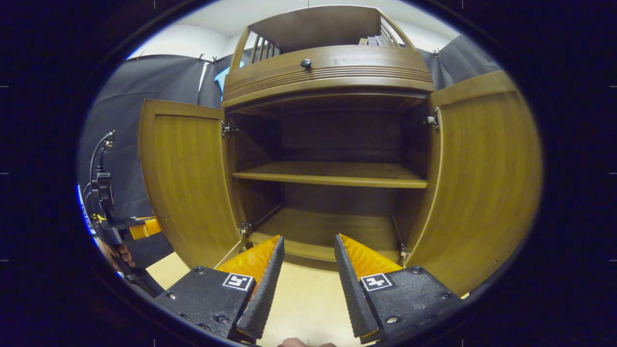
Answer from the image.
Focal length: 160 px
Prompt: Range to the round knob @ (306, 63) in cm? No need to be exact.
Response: 27

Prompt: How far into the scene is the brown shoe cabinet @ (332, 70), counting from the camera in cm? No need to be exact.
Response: 27

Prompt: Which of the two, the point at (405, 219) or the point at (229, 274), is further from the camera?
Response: point at (405, 219)

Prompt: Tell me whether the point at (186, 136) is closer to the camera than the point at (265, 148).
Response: yes

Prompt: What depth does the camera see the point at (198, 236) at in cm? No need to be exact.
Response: 30

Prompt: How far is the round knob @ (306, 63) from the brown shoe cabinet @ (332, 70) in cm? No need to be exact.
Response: 6

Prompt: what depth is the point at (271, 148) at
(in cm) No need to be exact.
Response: 66

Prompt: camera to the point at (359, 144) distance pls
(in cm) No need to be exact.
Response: 62

